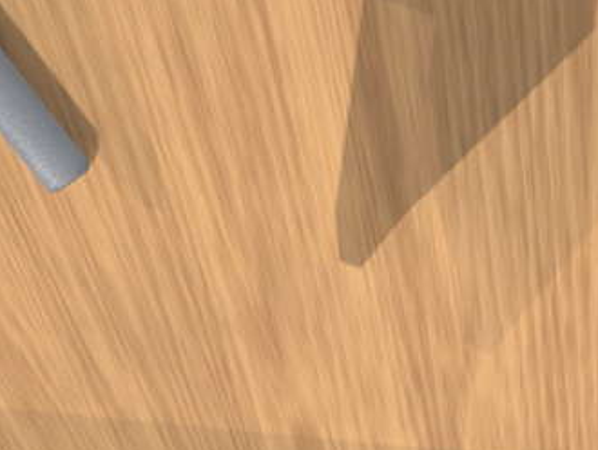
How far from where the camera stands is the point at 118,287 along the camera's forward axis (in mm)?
168

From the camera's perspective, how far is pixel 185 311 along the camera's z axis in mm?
163

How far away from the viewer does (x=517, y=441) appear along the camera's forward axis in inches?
5.68

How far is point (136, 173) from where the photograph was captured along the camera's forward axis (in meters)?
0.148
